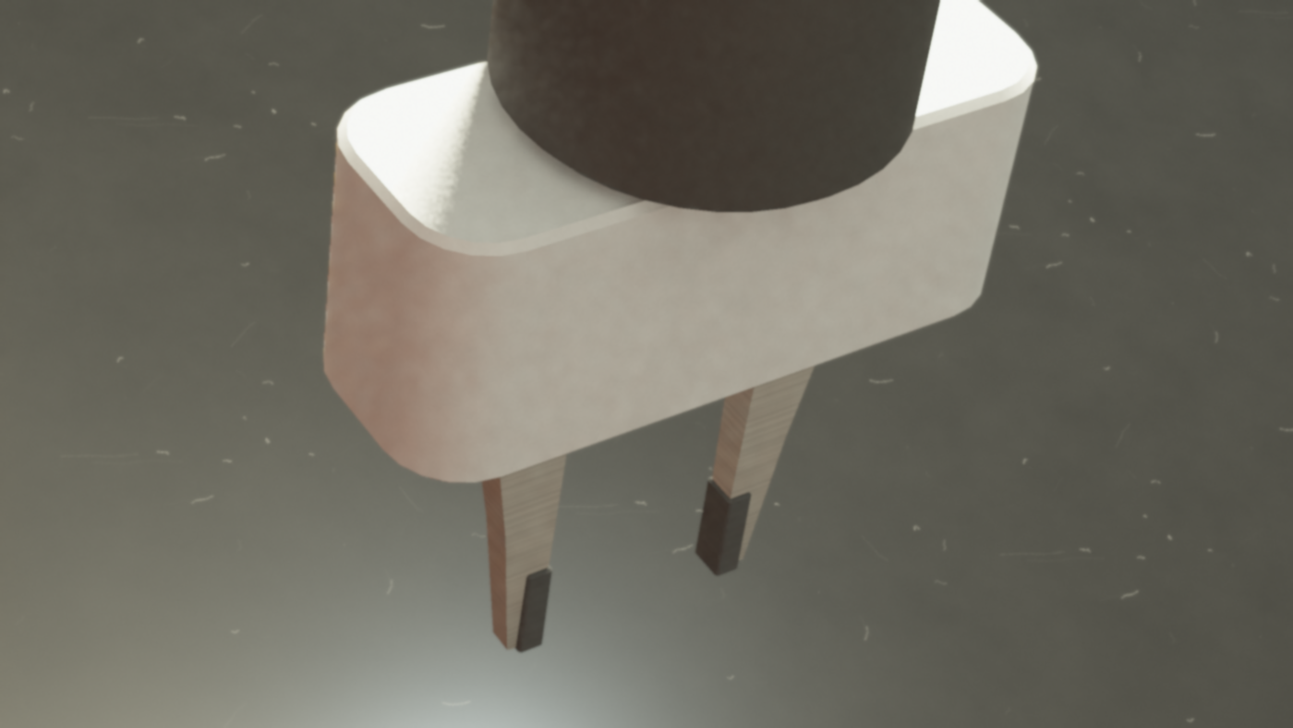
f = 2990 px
What's the depth of the surface at <1105, 721> in this frame?
a: 0.48m
b: 1.68m
c: 0.90m
Answer: b
What's the depth of the surface at <1226, 90> in this frame?
a: 4.12m
b: 2.11m
Answer: b
What's the depth of the surface at <231, 403> in this frame?
a: 1.68m
b: 1.05m
Answer: a
What's the depth of the surface at <955, 202> in this frame?
a: 0.53m
b: 1.12m
Answer: a
What's the depth of the surface at <525, 699> in this frame?
a: 2.37m
b: 1.59m
Answer: b
What's the depth of the surface at <87, 535> in this frame?
a: 2.33m
b: 1.59m
Answer: b
Depth of the surface at <915, 406> from the viewer?
a: 0.61m
b: 3.14m
c: 1.05m
d: 1.81m
Answer: d
